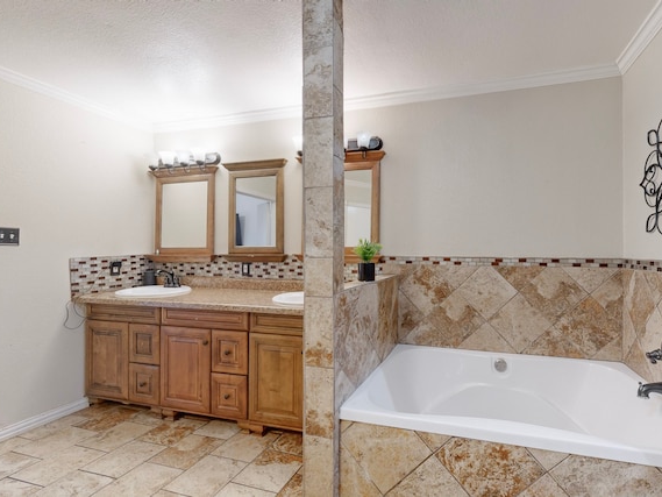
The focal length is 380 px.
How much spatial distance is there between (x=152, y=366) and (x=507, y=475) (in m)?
2.42

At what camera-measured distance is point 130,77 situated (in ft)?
8.70

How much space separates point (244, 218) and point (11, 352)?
1847 millimetres

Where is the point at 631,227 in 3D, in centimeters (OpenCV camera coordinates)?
(185, -13, 228)

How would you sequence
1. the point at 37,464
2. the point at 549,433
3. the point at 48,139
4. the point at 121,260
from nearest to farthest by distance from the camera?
1. the point at 549,433
2. the point at 37,464
3. the point at 48,139
4. the point at 121,260

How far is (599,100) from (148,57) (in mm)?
2913

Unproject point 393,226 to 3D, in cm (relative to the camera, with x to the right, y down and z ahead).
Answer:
(49, -17, 288)

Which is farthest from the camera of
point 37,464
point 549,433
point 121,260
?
point 121,260

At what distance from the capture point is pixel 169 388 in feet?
9.05

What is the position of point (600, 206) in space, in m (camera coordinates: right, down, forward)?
(1.77, -0.27, 2.43)

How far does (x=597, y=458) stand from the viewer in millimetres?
1372

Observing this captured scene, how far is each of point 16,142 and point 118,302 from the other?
1256 millimetres

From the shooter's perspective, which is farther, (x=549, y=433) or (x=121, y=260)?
(x=121, y=260)

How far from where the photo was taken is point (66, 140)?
9.50 ft

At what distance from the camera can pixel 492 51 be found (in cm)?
225

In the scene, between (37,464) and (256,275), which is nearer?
(37,464)

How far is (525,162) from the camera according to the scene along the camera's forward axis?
8.45ft

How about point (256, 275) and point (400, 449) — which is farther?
point (256, 275)

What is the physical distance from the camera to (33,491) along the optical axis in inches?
77.7

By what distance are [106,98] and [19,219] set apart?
1120 mm

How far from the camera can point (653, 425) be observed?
1755mm

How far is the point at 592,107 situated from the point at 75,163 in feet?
12.3

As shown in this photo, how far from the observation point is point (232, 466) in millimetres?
2212
